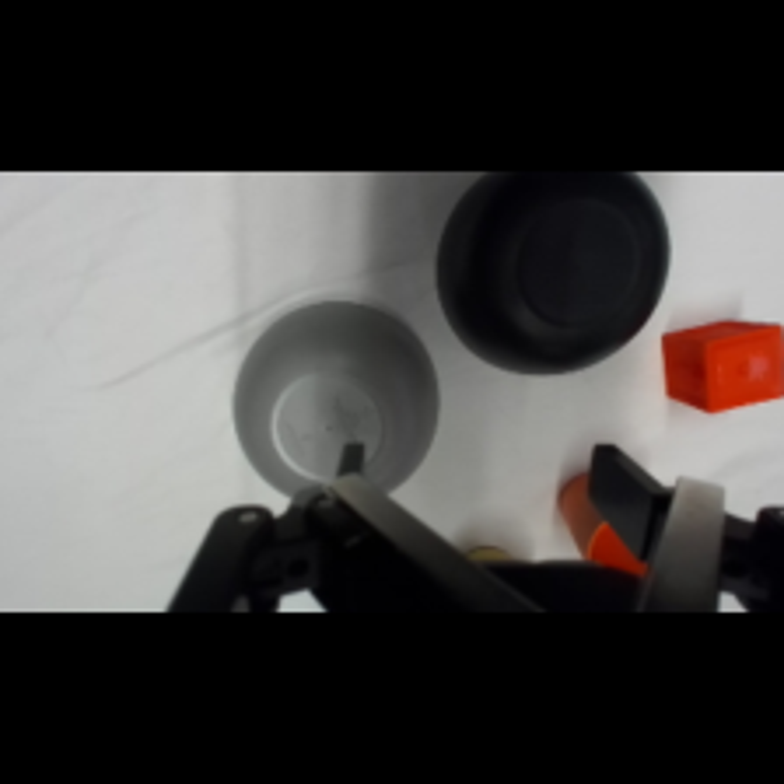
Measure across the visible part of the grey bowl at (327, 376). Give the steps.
Actual span ≈ 15.8 cm
Edge pixels: (236, 397), (439, 397)
Span in the image = 439 - 236 = 203 px
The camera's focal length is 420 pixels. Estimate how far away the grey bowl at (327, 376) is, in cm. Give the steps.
Distance from the camera = focal length × actual span / span in the image = 420 × 15.8 / 203 = 32.7 cm
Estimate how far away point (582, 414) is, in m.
0.380
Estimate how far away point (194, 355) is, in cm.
35.9
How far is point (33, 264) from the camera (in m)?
0.340
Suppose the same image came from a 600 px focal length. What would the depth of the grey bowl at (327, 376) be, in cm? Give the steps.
Distance from the camera = focal length × actual span / span in the image = 600 × 15.8 / 203 = 46.7 cm
